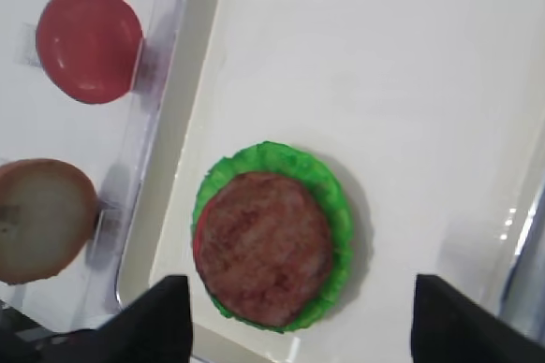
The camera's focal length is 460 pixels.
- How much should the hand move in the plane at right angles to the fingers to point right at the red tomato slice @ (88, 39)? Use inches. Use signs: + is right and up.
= -5.6, +2.4
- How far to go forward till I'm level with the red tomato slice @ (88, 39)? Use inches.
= 8.9
